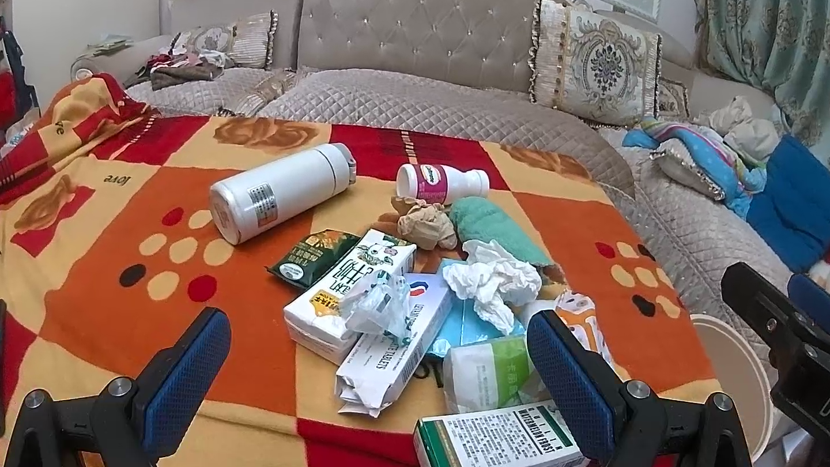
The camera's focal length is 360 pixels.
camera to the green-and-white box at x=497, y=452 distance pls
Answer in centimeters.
It's about 15.0 cm away.
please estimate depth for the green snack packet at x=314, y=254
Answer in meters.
It's about 0.308 m away.
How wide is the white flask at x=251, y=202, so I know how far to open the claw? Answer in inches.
About 2.3 in.
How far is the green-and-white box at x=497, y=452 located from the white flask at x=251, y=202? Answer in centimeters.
Close to 28.0 cm.
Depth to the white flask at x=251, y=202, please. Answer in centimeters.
Maybe 31.4 cm.
